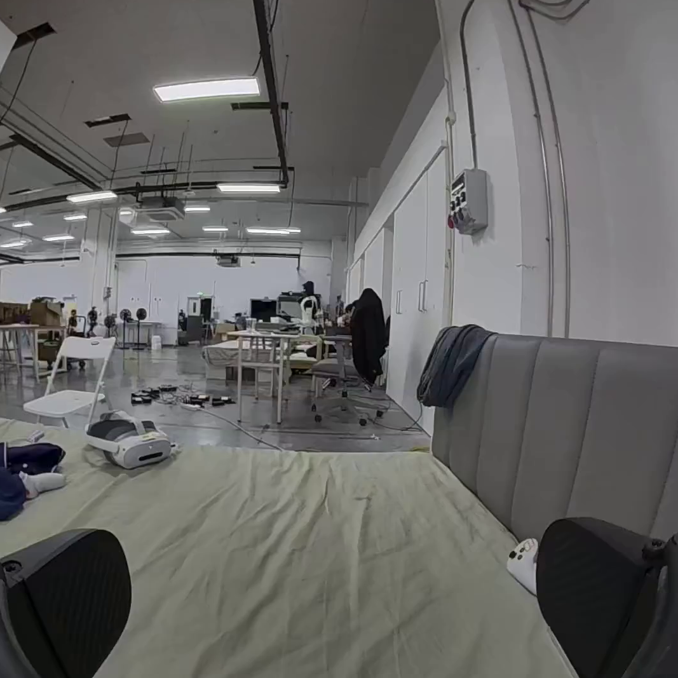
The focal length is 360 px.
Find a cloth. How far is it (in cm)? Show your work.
Location: (456, 347)
Opposite edges: (425, 405), (471, 324)
Span in the image = √((471 − 425)² + (405 − 324)²) = 93 px
Real span ≈ 23.9 cm
Depth = focal length × real span ÷ span in the image = 360 × 23.9 ÷ 93 = 92.5 cm
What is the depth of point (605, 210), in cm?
159.4
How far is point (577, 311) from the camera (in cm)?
164.8
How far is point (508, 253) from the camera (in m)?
1.76
